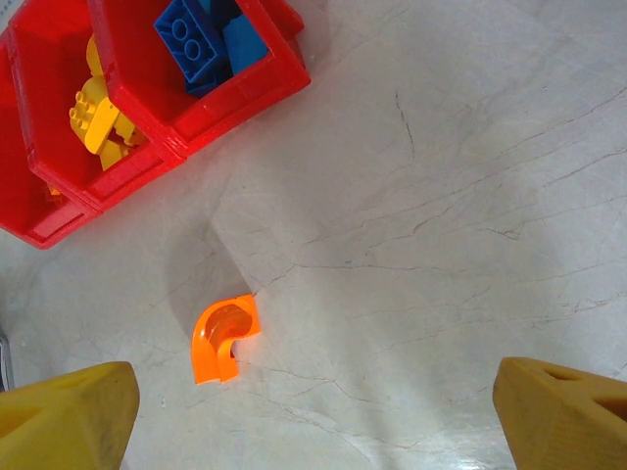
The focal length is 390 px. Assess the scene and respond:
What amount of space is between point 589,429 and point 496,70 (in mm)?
206

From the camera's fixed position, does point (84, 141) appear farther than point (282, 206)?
Yes

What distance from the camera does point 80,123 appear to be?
0.33 m

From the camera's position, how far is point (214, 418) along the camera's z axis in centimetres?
33.1

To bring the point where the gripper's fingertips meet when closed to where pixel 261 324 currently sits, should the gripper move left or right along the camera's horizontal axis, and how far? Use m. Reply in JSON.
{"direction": "left", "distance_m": 0.039}

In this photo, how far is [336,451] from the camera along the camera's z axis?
271mm

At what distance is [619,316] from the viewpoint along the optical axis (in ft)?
0.62

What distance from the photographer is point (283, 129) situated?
0.29m

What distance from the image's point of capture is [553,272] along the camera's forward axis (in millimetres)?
203

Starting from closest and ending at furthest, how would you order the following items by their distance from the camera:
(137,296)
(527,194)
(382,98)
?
(527,194)
(382,98)
(137,296)

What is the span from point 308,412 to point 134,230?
241 millimetres

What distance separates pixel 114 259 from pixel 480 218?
13.91 inches

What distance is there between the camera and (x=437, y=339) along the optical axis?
0.769ft

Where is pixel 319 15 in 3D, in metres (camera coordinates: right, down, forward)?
(0.008, -0.157, 0.272)

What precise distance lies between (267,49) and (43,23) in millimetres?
251

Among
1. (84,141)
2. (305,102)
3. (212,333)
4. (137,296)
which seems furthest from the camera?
(137,296)

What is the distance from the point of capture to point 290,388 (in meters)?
0.29

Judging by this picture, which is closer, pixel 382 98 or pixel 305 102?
pixel 382 98

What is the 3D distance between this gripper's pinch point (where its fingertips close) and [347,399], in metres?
0.19

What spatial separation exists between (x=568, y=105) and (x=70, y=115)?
0.37 m

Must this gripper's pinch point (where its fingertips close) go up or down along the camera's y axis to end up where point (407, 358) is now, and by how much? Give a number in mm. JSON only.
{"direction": "down", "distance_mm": 43}

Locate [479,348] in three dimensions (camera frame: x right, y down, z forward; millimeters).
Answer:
(99, 65, 222)

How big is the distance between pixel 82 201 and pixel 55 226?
2.88 inches

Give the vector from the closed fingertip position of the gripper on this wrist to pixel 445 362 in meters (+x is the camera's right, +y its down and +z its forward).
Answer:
(0.081, 0.042, 0.139)

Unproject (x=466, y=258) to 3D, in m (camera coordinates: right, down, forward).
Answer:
(0.092, 0.013, 0.225)

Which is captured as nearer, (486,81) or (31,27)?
(486,81)

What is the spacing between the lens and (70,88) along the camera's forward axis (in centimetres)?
36.4
